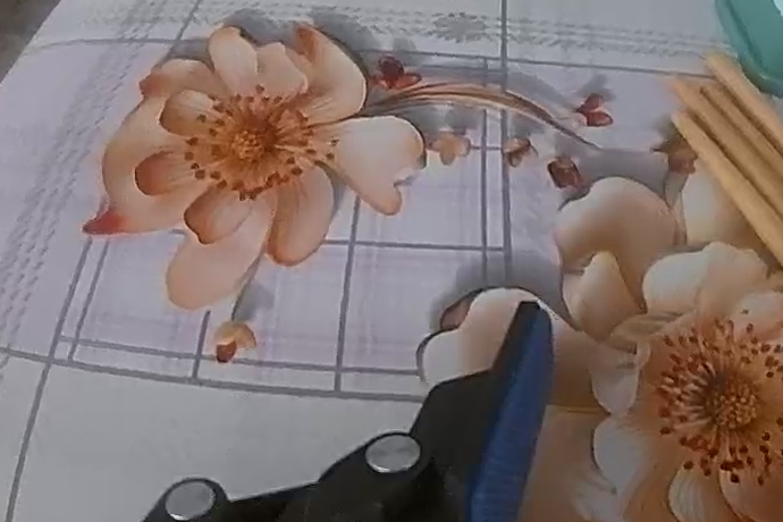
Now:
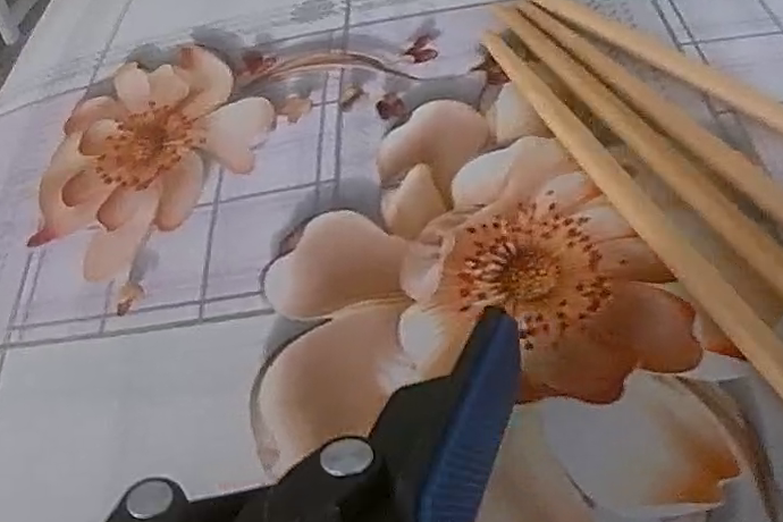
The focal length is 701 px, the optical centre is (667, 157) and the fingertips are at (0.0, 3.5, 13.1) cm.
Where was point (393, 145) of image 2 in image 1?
[573, 222]
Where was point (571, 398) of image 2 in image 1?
out of view
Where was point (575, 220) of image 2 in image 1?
[773, 347]
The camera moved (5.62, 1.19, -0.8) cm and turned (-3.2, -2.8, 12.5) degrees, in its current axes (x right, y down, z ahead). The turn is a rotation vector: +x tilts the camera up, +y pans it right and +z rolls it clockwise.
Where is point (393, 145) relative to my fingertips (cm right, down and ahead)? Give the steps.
Match in image 1: (573, 222)
Lens distortion: small
With the camera's turn undone = (573, 222) rotated by (3.2, 2.8, -12.5) degrees = (620, 198)
Shift in x = 620 - 393 = 227 px
Pixels from centre = 620 - 667 = -47 px
Depth = (focal length · move right - pixels from centre · move ahead) / shift = (701 · 5.62 - (-47) · (-0.8)) / 227 = (3939.62 - 37.6) / 227 = 3902.02 / 227 = 17.2 cm
Right of the camera ≈ -7.1 cm
Down from the camera ≈ -0.3 cm
From the fingertips = (right, down, depth) - fingertips = (-7.1, -0.3, 17.2) - (0.0, 3.5, 13.1) = (-7.1, -3.8, 4.1) cm
Would the fingertips close on that exact spot? no
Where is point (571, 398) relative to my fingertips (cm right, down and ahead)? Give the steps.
Match in image 1: out of view, so can't triangulate
Depth ≈ 12.0 cm
Right of the camera ≈ -1.7 cm
Down from the camera ≈ 4.3 cm
From the fingertips = (right, down, depth) - fingertips = (-1.7, 4.3, 12.0) - (0.0, 3.5, 13.1) = (-1.7, 0.8, -1.1) cm
Would the fingertips close on that exact spot? yes
